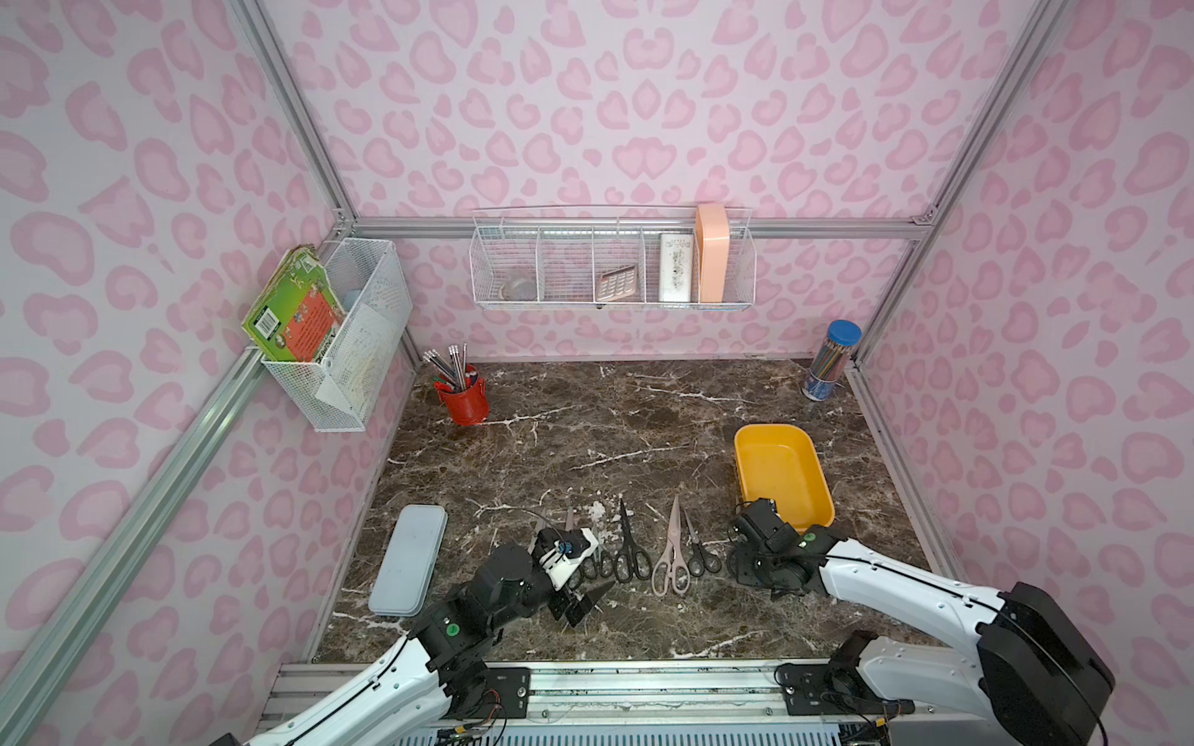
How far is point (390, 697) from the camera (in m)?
0.517
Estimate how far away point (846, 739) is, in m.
0.711
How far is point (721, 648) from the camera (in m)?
0.796
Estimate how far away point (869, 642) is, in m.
0.659
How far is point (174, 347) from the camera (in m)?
0.604
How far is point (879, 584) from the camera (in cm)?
53.0
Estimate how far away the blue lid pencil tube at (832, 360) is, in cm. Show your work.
Endpoints: (811, 401), (852, 320)
Real size ~ 21.9 cm
Size in the image = sqrt((852 - 811)**2 + (401 - 320)**2) = 91 px
Focal length ~ 470 px
Distance from the camera = focal length * real size / size in the image = 470 * 21.9 / 91 = 113.1 cm
